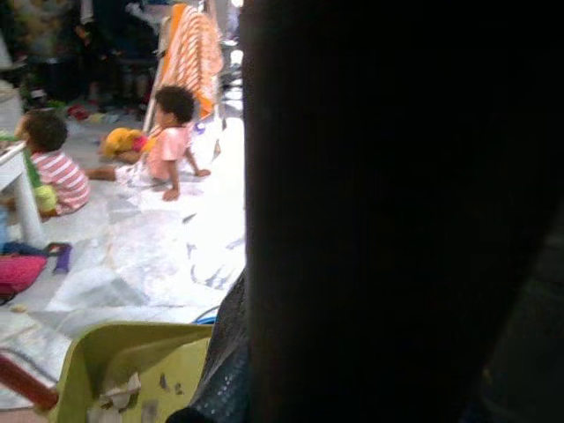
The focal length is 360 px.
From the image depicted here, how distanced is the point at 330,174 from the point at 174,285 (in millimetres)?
1245

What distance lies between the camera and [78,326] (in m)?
1.03

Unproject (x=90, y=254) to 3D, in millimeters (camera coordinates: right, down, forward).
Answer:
(-697, 171, 1303)

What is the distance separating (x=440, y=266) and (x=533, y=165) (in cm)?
2.5

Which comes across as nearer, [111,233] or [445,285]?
[445,285]

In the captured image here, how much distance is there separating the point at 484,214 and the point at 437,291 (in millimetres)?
17

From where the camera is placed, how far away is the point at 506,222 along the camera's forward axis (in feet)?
0.22

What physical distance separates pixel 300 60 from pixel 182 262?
1.34 m

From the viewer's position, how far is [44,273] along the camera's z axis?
1.19 meters

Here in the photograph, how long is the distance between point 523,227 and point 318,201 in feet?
0.13

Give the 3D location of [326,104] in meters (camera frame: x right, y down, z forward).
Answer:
(0.008, -0.018, 0.064)

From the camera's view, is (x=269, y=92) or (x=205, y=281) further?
(x=205, y=281)

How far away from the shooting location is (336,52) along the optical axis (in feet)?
0.20

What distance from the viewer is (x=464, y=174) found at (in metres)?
0.07

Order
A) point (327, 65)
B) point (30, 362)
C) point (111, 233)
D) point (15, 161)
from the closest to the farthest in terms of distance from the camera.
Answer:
point (327, 65) → point (30, 362) → point (15, 161) → point (111, 233)

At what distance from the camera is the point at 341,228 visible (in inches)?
2.66

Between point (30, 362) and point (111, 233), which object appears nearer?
point (30, 362)

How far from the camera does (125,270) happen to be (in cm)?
125.6

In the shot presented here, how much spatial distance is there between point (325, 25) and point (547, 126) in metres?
0.04

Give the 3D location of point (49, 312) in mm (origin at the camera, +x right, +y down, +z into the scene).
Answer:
(-688, 312, 1062)

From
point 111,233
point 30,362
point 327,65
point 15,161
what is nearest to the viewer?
point 327,65

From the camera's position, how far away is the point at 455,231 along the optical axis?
0.218ft

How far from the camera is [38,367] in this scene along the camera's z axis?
914 mm
